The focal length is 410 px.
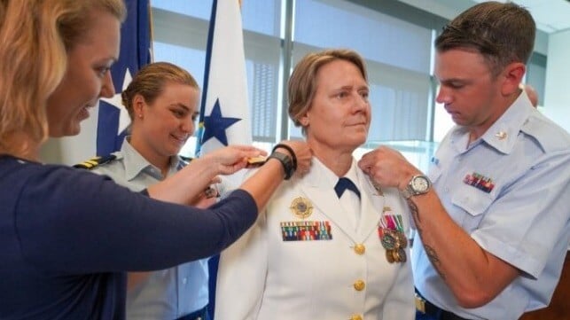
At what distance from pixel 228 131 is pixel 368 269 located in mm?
1294

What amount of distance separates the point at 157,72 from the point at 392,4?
330 centimetres

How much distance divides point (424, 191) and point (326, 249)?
1.12ft

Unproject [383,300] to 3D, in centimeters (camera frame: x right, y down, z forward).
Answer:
(30, 42, 123)

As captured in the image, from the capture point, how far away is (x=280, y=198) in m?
1.22

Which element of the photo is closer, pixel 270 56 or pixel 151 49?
pixel 151 49

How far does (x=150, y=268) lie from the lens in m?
0.70

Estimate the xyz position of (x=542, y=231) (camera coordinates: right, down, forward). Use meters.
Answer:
(0.72, 0.20, 1.14)

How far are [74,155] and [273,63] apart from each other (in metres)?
1.77

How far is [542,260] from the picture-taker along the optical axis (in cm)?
113

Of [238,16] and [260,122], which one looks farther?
[260,122]

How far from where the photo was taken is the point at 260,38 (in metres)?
3.26

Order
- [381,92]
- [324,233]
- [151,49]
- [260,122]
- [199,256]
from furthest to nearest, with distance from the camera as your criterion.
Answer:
[381,92] → [260,122] → [151,49] → [324,233] → [199,256]

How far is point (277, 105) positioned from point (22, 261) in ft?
9.19

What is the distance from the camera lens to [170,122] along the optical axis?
1.52m

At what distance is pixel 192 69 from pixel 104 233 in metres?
2.34

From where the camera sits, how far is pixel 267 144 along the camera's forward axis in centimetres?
334

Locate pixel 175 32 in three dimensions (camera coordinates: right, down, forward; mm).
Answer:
(-748, -869, 2781)

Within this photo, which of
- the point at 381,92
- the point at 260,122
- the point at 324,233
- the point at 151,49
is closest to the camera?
the point at 324,233

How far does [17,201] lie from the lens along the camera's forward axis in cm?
60

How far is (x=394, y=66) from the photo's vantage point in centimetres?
423

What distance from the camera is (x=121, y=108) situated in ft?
6.74

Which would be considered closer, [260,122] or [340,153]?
[340,153]
